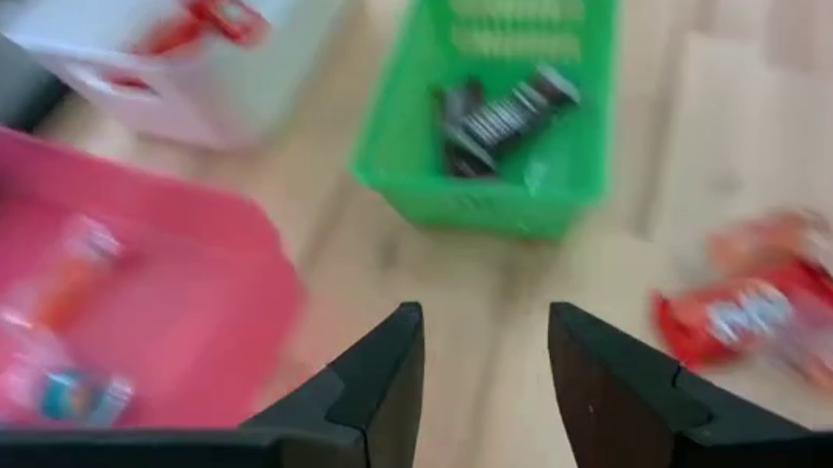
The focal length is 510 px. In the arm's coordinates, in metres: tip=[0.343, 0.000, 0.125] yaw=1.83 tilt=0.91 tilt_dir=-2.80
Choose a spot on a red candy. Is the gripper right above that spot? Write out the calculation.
Red candy: at (716, 318)
Going straight down, the gripper lands at: (496, 437)
Gap right in the picture ≈ 0.097 m
Gap up in the picture ≈ 0.043 m
Picture right, in the arm's axes = (cos(yaw), sin(yaw)) = (cos(1.83), sin(1.83)) = (-0.256, 0.967)
Picture up, in the arm's axes = (-sin(yaw), cos(yaw)) = (-0.967, -0.256)
Move = gap right × picture right + gap up × picture up = 0.097 × (-0.256, 0.967) + 0.043 × (-0.967, -0.256) = (-0.066, 0.083) m
New position = tip + move = (0.343, 0.000) + (-0.066, 0.083) = (0.277, 0.083) m
Distance to move = √((-0.066)² + 0.083²) = 0.106 m
Lined up (within 0.02 m)? 0.106 ≥ 0.02, so no
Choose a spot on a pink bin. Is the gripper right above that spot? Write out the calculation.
Pink bin: at (183, 326)
Going straight down, the gripper lands at: (496, 437)
Gap right in the picture ≈ -0.161 m
Gap up in the picture ≈ 0.058 m
Picture right, in the arm's axes = (cos(yaw), sin(yaw)) = (cos(1.83), sin(1.83)) = (-0.256, 0.967)
Picture up, in the arm's axes = (-sin(yaw), cos(yaw)) = (-0.967, -0.256)
Move = gap right × picture right + gap up × picture up = -0.161 × (-0.256, 0.967) + 0.058 × (-0.967, -0.256) = (-0.015, -0.171) m
New position = tip + move = (0.343, 0.000) + (-0.015, -0.171) = (0.328, -0.171) m
Distance to move = √((-0.015)² + (-0.171)²) = 0.172 m
Lined up (within 0.02 m)? 0.172 ≥ 0.02, so no
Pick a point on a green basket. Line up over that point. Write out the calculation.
Green basket: at (497, 24)
Going straight down, the gripper lands at: (496, 437)
Gap right in the picture ≈ 0.013 m
Gap up in the picture ≈ 0.230 m
Picture right, in the arm's axes = (cos(yaw), sin(yaw)) = (cos(1.83), sin(1.83)) = (-0.256, 0.967)
Picture up, in the arm's axes = (-sin(yaw), cos(yaw)) = (-0.967, -0.256)
Move = gap right × picture right + gap up × picture up = 0.013 × (-0.256, 0.967) + 0.230 × (-0.967, -0.256) = (-0.226, -0.046) m
New position = tip + move = (0.343, 0.000) + (-0.226, -0.046) = (0.117, -0.046) m
Distance to move = √((-0.226)² + (-0.046)²) = 0.231 m
Lined up before the move (within 0.02 m)? 0.231 ≥ 0.02, so no
